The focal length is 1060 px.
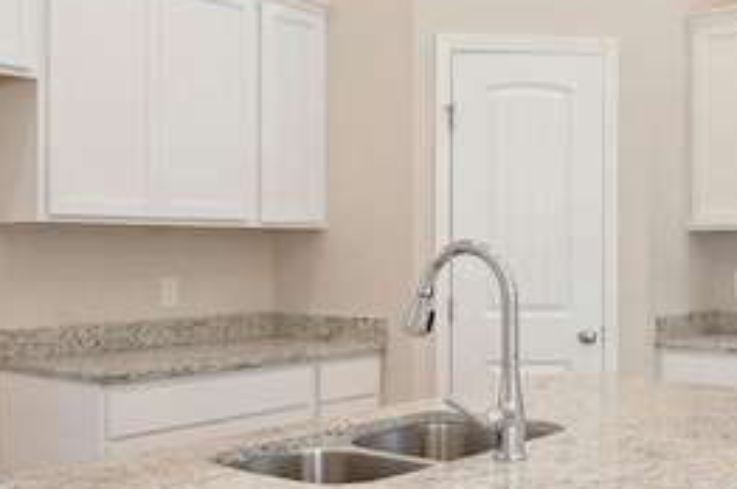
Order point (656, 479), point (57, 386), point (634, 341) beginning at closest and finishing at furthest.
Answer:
point (656, 479), point (57, 386), point (634, 341)

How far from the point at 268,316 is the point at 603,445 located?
2900 millimetres

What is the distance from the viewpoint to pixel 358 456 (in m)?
2.04

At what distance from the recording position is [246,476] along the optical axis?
174cm

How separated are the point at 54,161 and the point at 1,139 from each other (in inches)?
9.7

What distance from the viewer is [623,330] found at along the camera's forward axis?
4300 millimetres

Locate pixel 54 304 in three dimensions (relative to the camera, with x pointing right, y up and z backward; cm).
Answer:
(-113, -22, -390)

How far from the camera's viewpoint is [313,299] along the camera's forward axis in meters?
4.63

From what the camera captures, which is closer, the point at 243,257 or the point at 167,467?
the point at 167,467

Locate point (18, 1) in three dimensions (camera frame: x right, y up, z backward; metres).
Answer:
(-1.10, 0.77, -3.41)

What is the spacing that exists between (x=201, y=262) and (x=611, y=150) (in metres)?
1.76

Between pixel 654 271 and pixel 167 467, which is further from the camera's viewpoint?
pixel 654 271

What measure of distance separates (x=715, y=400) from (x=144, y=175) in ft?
7.18

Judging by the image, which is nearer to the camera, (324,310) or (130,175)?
(130,175)

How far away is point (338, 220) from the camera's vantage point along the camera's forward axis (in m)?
4.55

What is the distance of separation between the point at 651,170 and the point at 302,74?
1.51m

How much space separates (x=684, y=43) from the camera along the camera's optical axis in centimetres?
460

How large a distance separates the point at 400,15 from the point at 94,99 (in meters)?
1.34

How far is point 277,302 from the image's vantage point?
188 inches

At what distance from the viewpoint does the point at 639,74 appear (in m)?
4.34

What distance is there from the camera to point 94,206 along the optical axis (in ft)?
12.0

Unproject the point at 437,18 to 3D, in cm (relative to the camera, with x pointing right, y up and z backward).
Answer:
(29, 92, -433)

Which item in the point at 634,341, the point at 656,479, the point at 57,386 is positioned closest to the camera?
the point at 656,479
